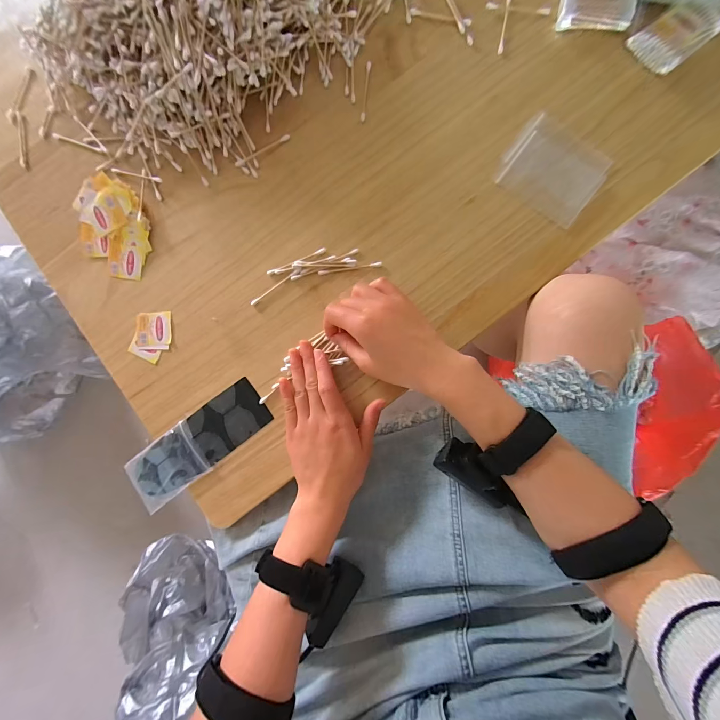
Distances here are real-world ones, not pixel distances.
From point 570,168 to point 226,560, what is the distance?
595 millimetres

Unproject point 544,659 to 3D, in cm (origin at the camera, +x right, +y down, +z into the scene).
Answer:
(16.5, 26.7, 29.0)

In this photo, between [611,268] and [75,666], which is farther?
[75,666]

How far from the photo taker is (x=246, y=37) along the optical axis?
0.33 meters

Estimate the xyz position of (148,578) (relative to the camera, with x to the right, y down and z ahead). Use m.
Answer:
(-0.488, 0.504, 0.751)

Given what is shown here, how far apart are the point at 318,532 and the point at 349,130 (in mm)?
439

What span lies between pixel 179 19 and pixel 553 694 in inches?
28.46

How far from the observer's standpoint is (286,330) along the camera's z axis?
378mm

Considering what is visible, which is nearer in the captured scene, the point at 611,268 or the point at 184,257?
the point at 184,257

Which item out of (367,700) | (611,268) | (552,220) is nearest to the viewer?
(367,700)

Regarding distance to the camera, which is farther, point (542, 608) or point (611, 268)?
point (611, 268)

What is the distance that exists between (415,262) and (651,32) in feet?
1.14

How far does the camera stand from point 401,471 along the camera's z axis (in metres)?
0.37

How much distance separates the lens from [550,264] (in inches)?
14.22

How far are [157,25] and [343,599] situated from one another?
0.61 m

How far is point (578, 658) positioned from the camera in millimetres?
292

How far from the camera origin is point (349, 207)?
1.247 ft

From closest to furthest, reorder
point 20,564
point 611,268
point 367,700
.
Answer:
point 367,700 → point 611,268 → point 20,564

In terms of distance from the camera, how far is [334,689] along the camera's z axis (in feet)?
1.06

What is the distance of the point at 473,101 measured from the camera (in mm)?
372

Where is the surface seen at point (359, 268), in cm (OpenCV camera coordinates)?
(-0.1, -10.4, 37.0)

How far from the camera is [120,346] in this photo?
0.39 m

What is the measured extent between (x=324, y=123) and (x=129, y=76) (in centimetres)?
22.0
